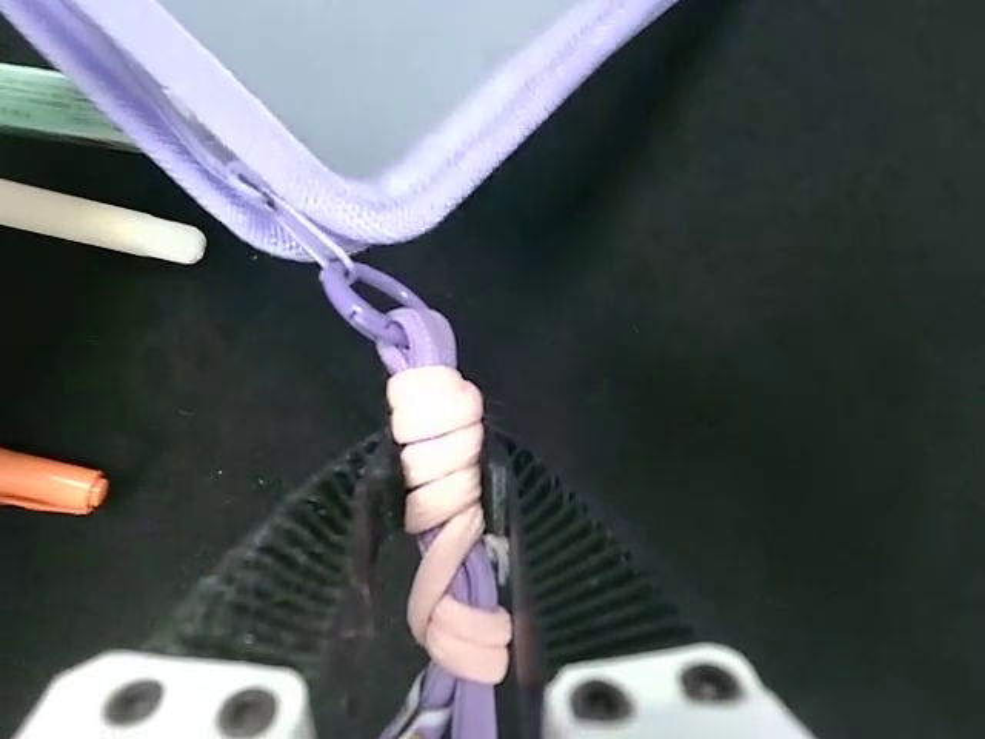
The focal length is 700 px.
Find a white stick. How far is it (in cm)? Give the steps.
Pixel: (28, 208)
Edges: (94, 245), (104, 205)
Apparent span = √((104 - 94)² + (245 - 205)²) = 41 px
Actual span ≈ 1.2 cm
Depth = focal length × actual span / apparent span = 700 × 1.2 / 41 = 20.5 cm
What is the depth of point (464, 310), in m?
0.223
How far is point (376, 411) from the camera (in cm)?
22.2
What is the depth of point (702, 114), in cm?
23.0
